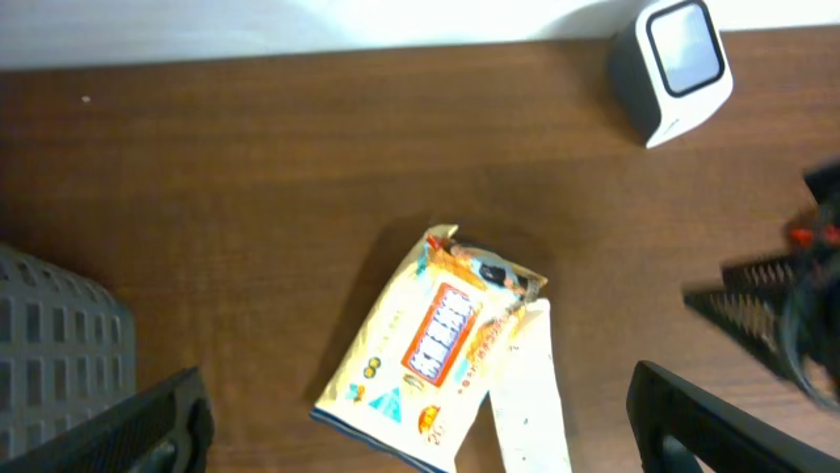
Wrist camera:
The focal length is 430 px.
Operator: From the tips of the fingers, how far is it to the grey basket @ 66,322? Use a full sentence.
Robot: From the end effector fingertips to the grey basket @ 66,322 it is 13.0 in.
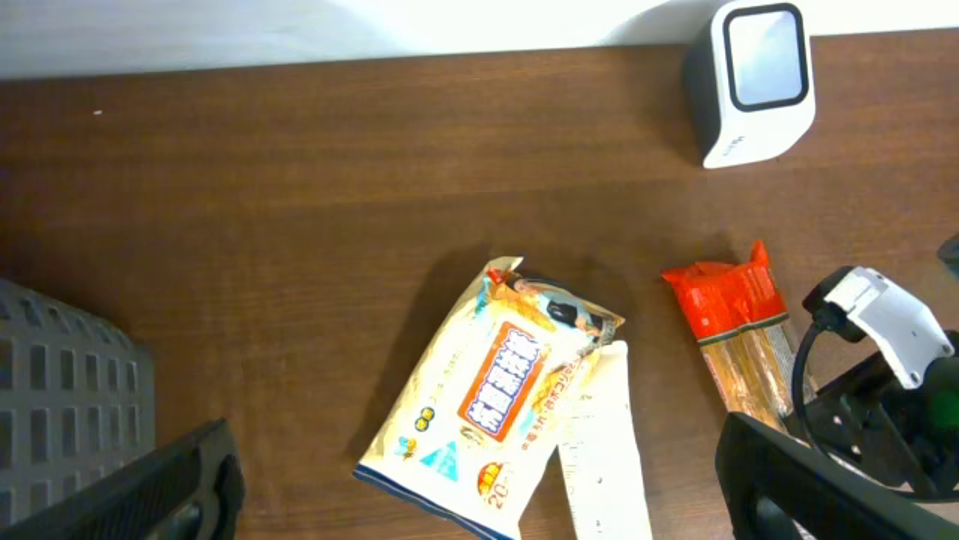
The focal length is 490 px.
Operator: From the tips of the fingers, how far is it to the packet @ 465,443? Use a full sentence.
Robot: From the end effector fingertips to the packet @ 465,443 it is 11.4 in.
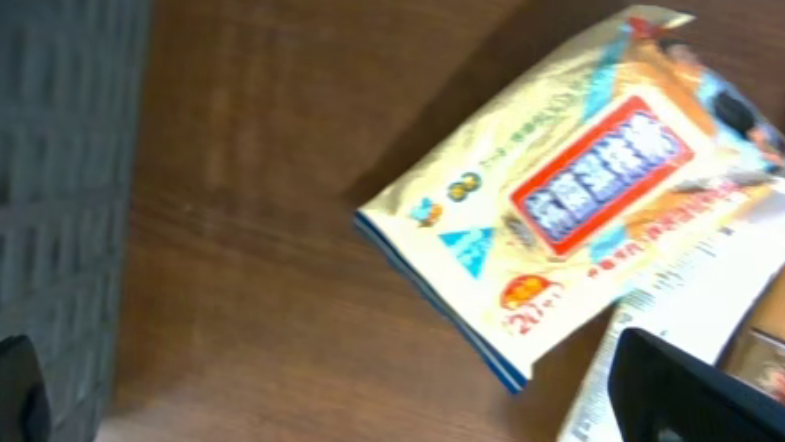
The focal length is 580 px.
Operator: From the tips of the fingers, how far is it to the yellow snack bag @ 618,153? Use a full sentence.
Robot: From the end effector fingertips to the yellow snack bag @ 618,153 it is 9.9 in.
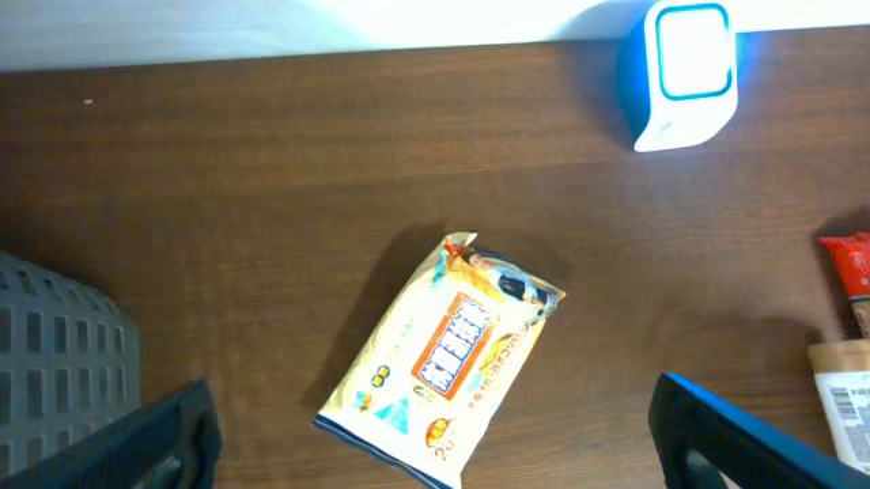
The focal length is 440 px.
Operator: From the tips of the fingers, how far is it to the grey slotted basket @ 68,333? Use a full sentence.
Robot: From the end effector fingertips to the grey slotted basket @ 68,333 it is 13.0 in.
